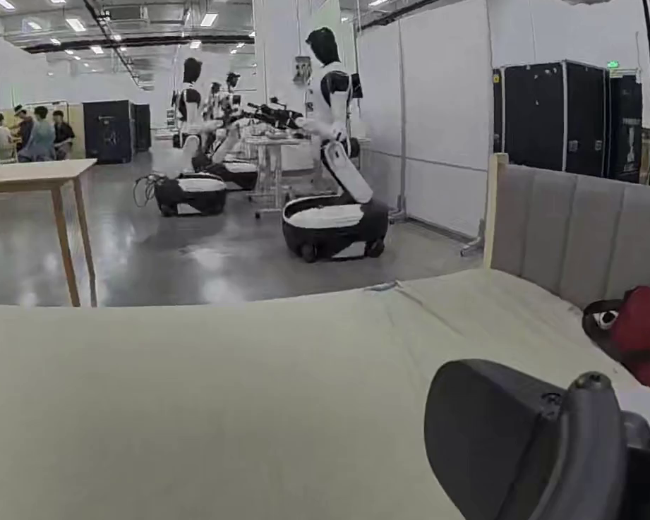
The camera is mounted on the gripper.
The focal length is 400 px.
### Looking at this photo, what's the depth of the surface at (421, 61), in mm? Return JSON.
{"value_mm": 3055}

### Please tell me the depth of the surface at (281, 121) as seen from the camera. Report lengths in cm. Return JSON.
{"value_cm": 231.7}

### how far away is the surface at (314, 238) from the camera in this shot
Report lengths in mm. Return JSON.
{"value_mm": 2633}

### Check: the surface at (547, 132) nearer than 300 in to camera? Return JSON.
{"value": true}

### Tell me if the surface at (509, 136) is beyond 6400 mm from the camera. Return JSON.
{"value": false}

